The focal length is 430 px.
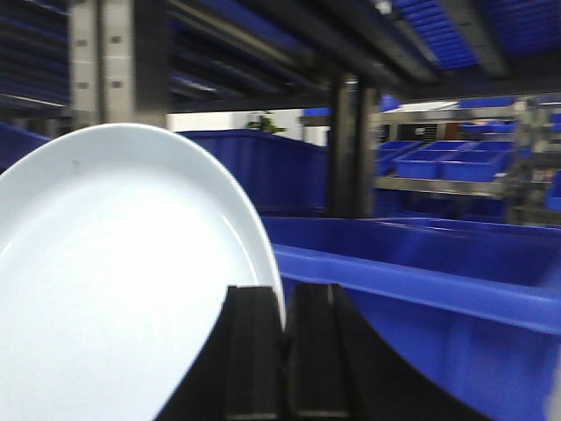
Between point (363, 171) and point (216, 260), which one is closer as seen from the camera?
point (216, 260)

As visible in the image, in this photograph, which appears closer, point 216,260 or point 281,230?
point 216,260

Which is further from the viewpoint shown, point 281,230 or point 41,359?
point 281,230

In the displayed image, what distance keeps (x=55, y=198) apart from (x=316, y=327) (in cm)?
16.2

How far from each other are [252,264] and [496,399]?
173mm

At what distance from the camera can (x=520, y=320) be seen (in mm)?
214

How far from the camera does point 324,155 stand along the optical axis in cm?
105.0

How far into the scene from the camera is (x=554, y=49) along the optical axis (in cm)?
84.5

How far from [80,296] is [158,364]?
0.154ft

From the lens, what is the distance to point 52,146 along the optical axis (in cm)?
20.4

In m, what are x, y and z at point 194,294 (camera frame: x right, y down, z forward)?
(-0.034, 0.039, 0.173)

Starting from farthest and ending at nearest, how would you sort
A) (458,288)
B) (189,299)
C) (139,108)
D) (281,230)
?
1. (281,230)
2. (139,108)
3. (458,288)
4. (189,299)

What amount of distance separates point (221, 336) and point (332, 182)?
88.7 cm

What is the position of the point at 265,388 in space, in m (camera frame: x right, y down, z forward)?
(-0.003, 0.033, 0.075)

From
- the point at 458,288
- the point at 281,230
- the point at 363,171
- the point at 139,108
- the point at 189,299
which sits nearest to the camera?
the point at 189,299

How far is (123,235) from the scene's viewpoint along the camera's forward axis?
7.42 inches

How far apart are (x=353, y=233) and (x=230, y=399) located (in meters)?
0.778

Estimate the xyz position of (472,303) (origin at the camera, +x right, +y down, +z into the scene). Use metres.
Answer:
(0.100, 0.056, 0.227)

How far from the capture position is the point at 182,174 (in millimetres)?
186

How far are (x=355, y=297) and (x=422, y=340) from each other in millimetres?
45

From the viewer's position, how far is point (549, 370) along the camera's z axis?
0.227 meters

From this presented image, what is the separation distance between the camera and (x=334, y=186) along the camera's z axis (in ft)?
3.166

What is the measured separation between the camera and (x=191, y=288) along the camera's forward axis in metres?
0.174
